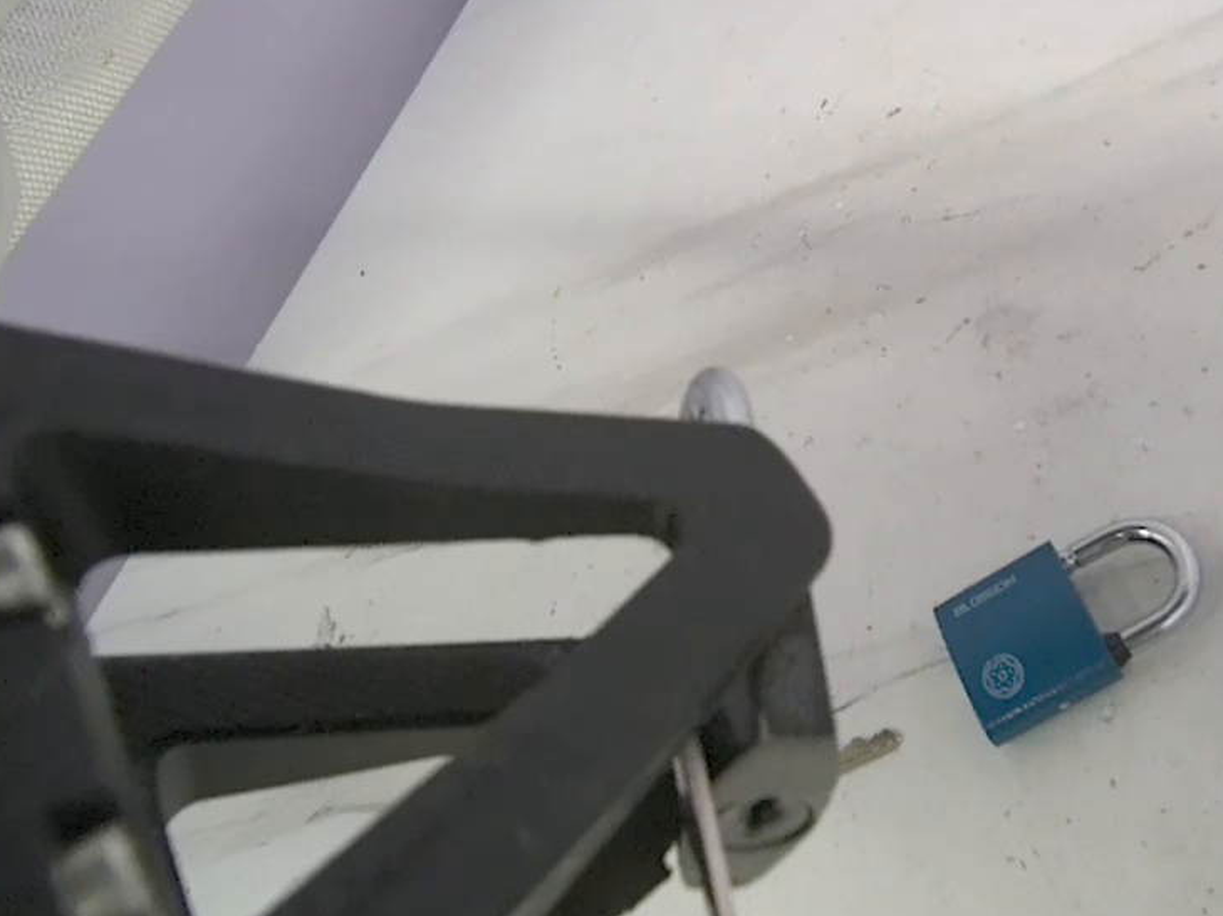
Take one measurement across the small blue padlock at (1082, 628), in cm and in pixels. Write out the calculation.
Real size ≈ 3.6 cm
Opposite edges: (1038, 547), (1112, 684)
Apparent size = √((1112 - 1038)² + (684 - 547)²) = 156 px
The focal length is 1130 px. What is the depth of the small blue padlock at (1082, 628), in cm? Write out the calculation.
Distance = focal length × real size / apparent size = 1130 × 3.6 / 156 = 26.1 cm
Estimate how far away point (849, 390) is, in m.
0.359
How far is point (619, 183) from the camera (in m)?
0.481
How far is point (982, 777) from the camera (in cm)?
27.6
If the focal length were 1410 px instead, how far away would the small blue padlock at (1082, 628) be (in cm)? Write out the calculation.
Distance = focal length × real size / apparent size = 1410 × 3.6 / 156 = 32.5 cm
